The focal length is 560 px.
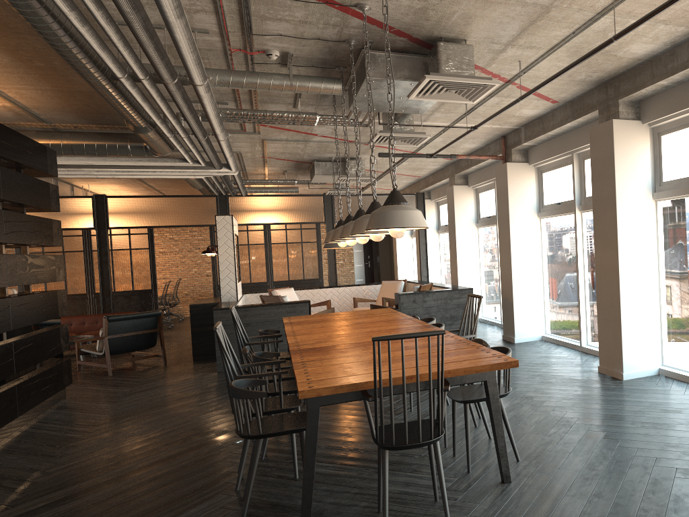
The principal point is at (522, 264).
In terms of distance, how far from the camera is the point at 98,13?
286cm

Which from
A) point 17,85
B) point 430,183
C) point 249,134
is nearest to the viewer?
point 17,85

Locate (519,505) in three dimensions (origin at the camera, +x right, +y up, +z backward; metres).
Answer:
(-0.01, -1.33, -3.09)

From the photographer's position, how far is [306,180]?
1213 cm

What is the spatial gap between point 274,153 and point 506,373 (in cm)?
696

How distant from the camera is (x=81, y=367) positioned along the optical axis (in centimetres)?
810

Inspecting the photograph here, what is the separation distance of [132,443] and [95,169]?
15.1 feet

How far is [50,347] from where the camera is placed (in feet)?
18.9

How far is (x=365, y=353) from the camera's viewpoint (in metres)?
3.58

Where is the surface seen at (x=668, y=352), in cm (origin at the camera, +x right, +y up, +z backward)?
(156, -93, -593)

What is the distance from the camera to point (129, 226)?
10339 millimetres

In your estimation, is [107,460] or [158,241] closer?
[107,460]

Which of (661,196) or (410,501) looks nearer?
(410,501)

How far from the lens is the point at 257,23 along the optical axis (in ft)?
13.0

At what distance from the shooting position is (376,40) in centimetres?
441

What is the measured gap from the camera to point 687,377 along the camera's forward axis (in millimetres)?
5528

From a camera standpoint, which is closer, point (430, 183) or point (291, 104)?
point (291, 104)

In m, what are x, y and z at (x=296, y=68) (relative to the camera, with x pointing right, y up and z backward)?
(-2.00, 1.73, -4.96)

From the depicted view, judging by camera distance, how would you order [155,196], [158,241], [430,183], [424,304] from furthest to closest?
[158,241], [430,183], [155,196], [424,304]

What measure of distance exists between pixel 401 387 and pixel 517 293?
525 centimetres

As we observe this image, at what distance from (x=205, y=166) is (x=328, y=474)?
573cm

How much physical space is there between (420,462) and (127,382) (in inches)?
204

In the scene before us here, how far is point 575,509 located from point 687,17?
3562 mm
